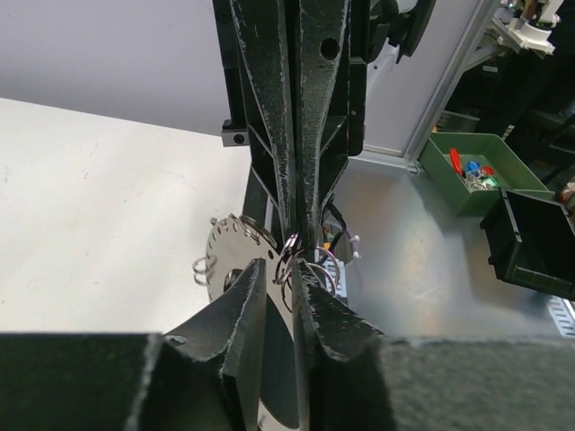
Which is the closer of the two, the spot at pixel (436,93) or the spot at pixel (508,102)?
Answer:
spot at pixel (436,93)
Ranking the spot at pixel (471,266) and the spot at pixel (20,321) by distance from the camera, which comes out farther?
Answer:
spot at pixel (471,266)
Estimate the camera's range to the spot at pixel (57,205). Use cm. Leave out the unit.
Answer:
56.2
From the camera's point of view, which is nearer: the spot at pixel (459,274) or the spot at pixel (137,287)?
Answer:
spot at pixel (137,287)
How far is it from the spot at pixel (137,287) over to the spot at pixel (471,266) (cm)? Leave out the unit.
Answer:
51.9
What is the direct line distance between the spot at pixel (57,205) and the spot at pixel (20,321) (cm)? Leave out the unit.
Answer:
19.0
